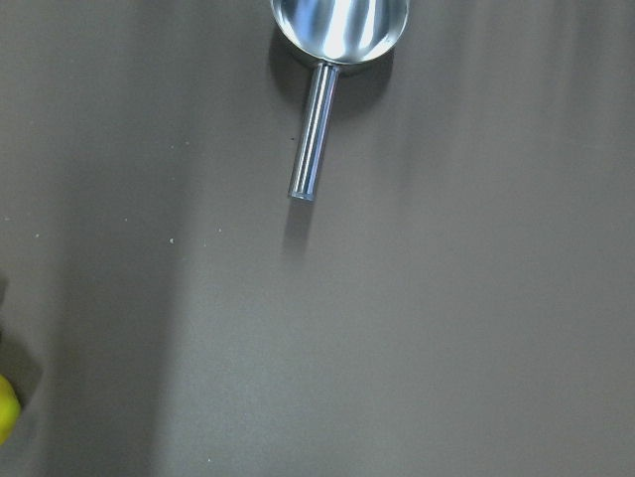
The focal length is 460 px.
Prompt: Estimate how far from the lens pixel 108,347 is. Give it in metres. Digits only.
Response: 0.350

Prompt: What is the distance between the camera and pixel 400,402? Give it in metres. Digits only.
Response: 0.376

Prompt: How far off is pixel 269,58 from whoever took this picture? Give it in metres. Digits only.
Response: 0.353

